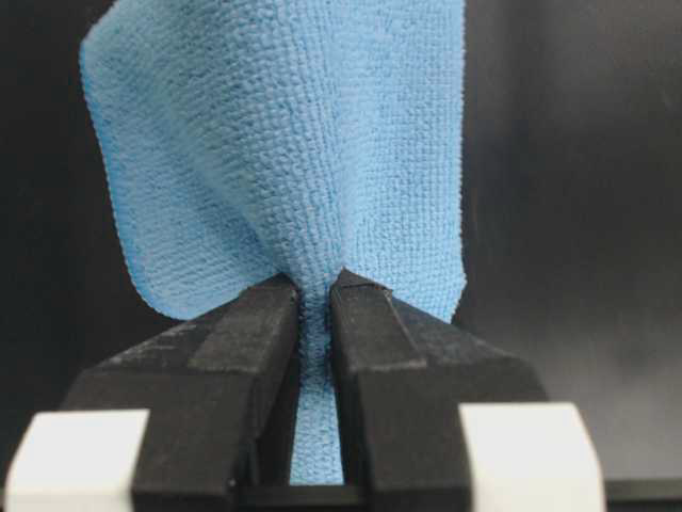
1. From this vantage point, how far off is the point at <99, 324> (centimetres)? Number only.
32.9
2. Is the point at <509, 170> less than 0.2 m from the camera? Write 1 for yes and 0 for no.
0
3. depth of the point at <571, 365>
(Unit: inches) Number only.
12.6
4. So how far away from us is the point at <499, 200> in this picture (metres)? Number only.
0.315
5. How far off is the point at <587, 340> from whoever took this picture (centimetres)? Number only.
31.9
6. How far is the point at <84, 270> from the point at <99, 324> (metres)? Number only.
0.027
